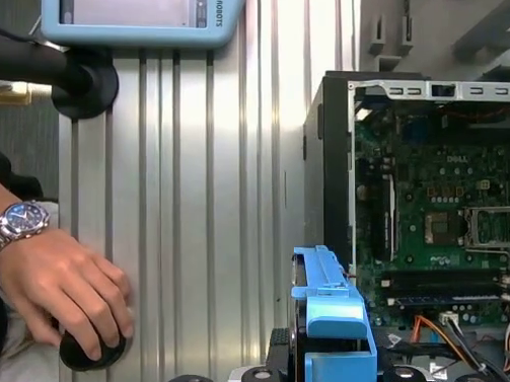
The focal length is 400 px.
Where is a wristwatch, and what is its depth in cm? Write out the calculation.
Position in the image: (13, 224)
Edges: (2, 214), (18, 240)
Apparent span = √((18 - 2)² + (240 - 214)²) = 31 px
Actual span ≈ 3.4 cm
Distance from the camera = focal length · actual span / apparent span = 400 · 3.4 / 31 = 43.9 cm
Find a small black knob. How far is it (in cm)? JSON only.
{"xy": [84, 352], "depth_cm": 41.6}
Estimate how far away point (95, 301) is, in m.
0.409
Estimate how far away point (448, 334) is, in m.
0.446
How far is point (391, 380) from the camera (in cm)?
11.2
